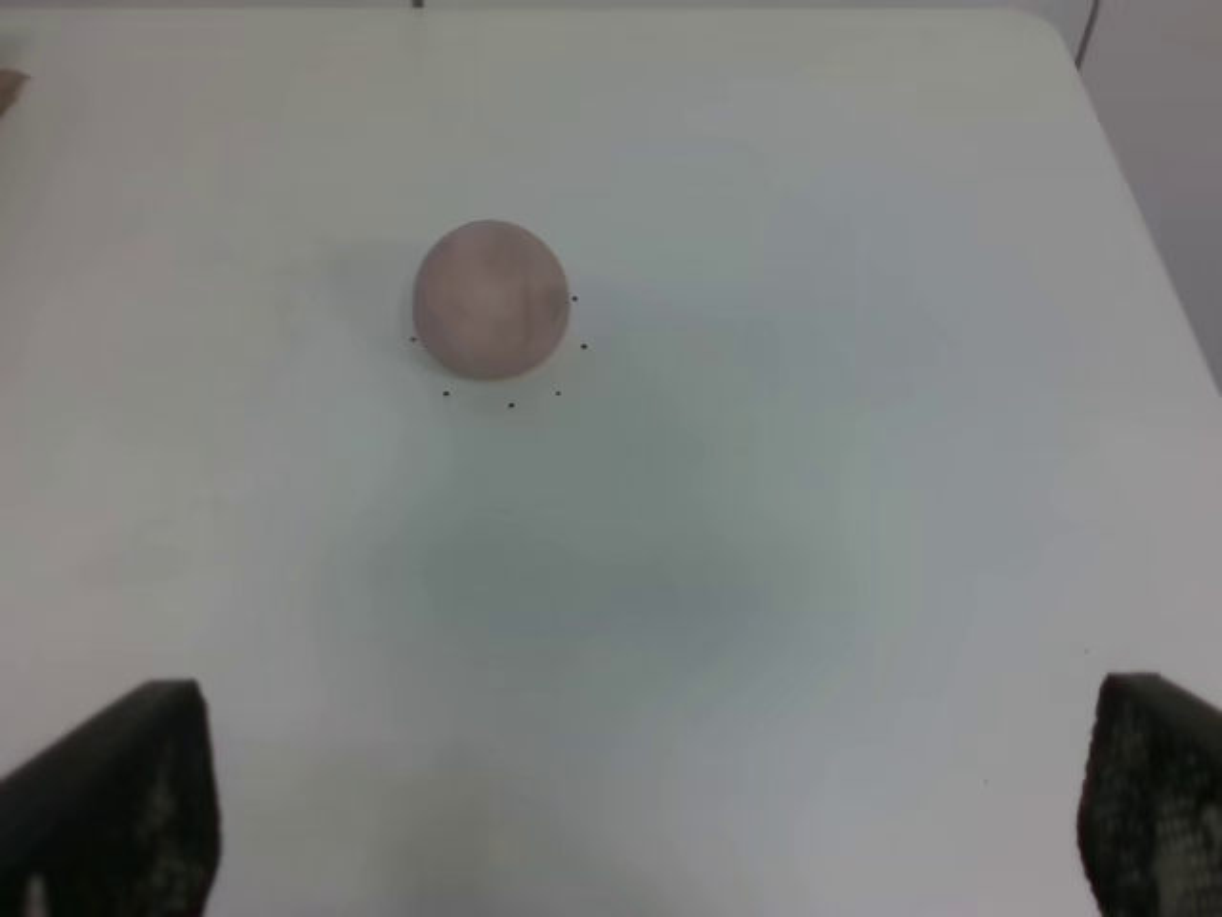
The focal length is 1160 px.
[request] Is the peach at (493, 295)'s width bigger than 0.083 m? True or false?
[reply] false
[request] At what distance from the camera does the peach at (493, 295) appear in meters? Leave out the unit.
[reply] 0.468
